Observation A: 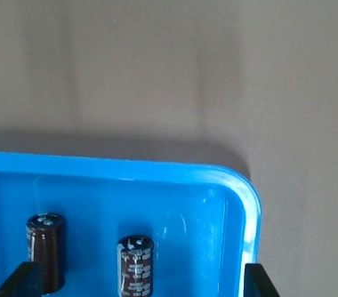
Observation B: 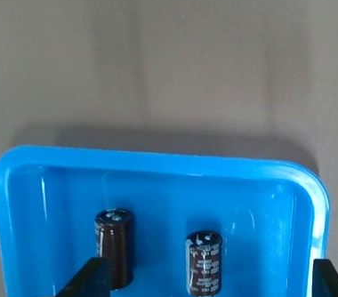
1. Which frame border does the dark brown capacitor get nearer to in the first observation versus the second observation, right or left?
left
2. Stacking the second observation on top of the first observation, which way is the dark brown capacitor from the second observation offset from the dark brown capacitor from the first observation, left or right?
right
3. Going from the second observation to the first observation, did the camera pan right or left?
right
